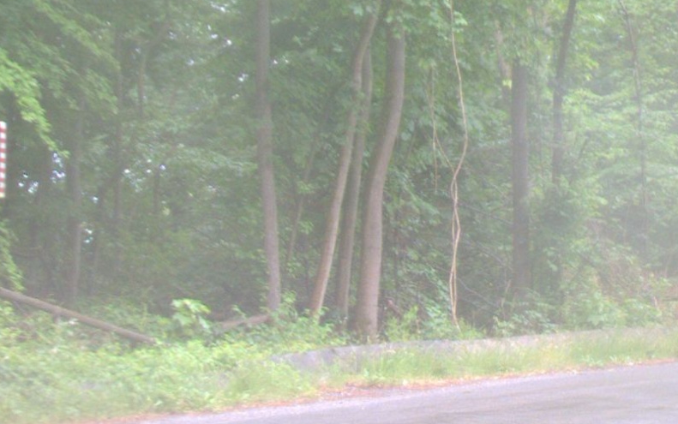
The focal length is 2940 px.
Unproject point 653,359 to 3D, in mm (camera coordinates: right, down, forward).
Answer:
(3589, 1671, 33478)

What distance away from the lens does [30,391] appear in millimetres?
23114

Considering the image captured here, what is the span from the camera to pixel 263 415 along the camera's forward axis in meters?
24.4

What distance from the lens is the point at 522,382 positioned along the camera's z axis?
29335mm

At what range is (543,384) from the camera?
94.7 feet

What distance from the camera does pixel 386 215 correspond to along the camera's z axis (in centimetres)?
4202

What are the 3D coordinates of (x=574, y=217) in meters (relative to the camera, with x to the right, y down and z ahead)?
(3.48, 0.08, 43.36)

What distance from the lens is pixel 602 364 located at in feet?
107

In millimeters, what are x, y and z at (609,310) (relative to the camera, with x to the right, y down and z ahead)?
(3534, 1277, 38278)

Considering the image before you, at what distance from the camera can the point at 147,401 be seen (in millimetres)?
24519

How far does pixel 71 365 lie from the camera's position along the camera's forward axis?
80.9ft

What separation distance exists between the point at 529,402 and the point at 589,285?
16.9 m

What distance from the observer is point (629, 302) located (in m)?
38.0
